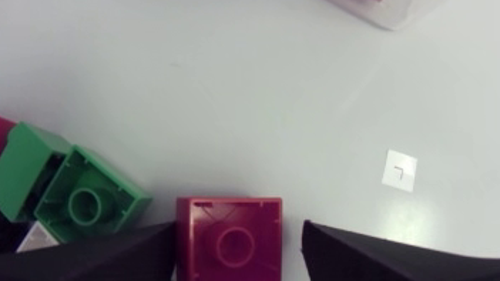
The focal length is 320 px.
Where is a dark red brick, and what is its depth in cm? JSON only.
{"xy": [228, 244], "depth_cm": 10.8}
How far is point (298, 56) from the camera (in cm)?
13.5
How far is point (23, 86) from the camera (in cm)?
12.9
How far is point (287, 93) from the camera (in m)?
0.132
